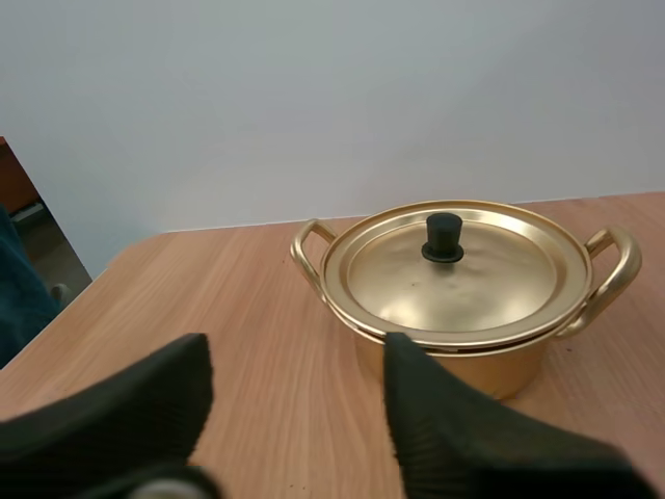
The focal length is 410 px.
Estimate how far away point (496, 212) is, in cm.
30.9
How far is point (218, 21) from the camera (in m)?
0.396
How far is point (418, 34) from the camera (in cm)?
38.9
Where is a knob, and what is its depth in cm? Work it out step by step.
Position in the image: (442, 248)
Opposite edges: (442, 213), (442, 262)
Apparent size = 262 - 213 = 49 px
Physical size ~ 3.1 cm
Distance = focal length * physical size / apparent size = 410 * 3.1 / 49 = 25.9 cm
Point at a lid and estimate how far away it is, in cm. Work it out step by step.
Position in the image: (455, 274)
Opposite edges: (323, 274), (590, 274)
Apparent size = 590 - 323 = 267 px
Physical size ~ 16.0 cm
Distance = focal length * physical size / apparent size = 410 * 16.0 / 267 = 24.6 cm
